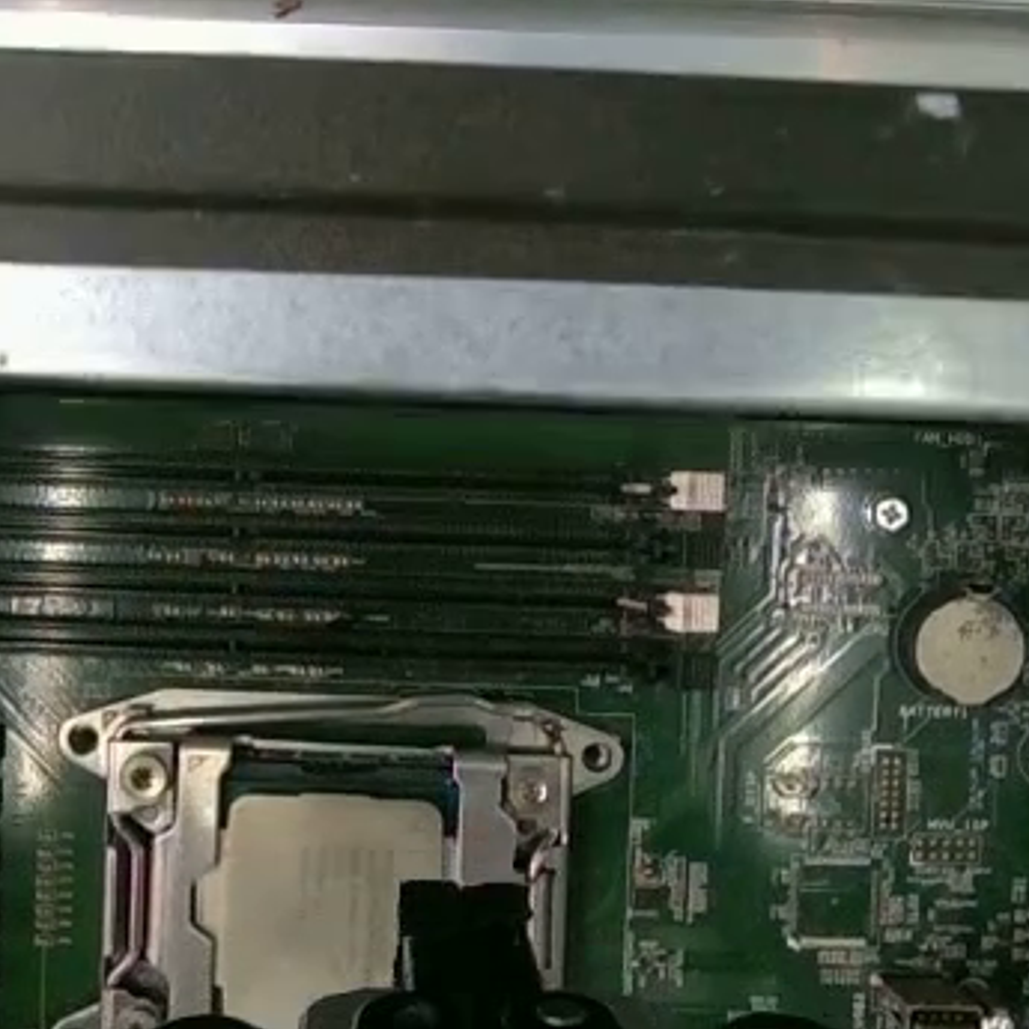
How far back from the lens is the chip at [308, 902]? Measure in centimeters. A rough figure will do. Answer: The depth is 21 centimeters.
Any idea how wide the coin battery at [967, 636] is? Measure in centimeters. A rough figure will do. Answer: My estimate is 2 centimeters.
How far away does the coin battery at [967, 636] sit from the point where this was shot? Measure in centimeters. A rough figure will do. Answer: Roughly 21 centimeters from the viewpoint.
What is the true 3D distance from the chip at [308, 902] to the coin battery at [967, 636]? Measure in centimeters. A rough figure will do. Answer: That's roughly 13 centimeters.
